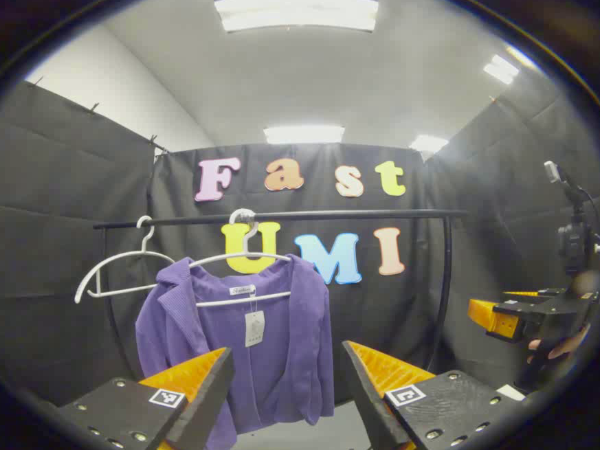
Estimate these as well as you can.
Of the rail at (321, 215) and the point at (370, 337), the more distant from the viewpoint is the point at (370, 337).
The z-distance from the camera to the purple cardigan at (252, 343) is 42.4 centimetres.
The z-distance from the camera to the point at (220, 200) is 139.5 centimetres.
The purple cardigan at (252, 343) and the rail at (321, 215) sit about 35.8 centimetres from each other.
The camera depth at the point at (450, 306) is 88.0 centimetres.
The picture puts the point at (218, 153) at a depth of 151.6 centimetres.
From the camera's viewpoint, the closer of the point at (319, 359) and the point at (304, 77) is the point at (319, 359).
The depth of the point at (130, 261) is 100.2 centimetres.
